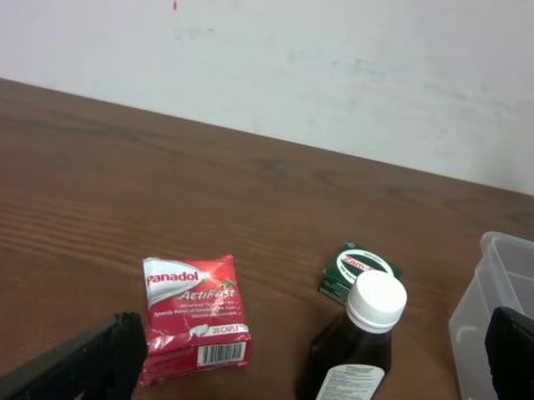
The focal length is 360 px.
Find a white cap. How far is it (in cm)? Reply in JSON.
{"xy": [377, 293], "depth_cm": 19.5}
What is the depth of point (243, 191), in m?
0.453
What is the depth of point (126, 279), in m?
0.300
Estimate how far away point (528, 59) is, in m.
0.535
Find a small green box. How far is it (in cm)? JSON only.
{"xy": [355, 260], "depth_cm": 34.8}
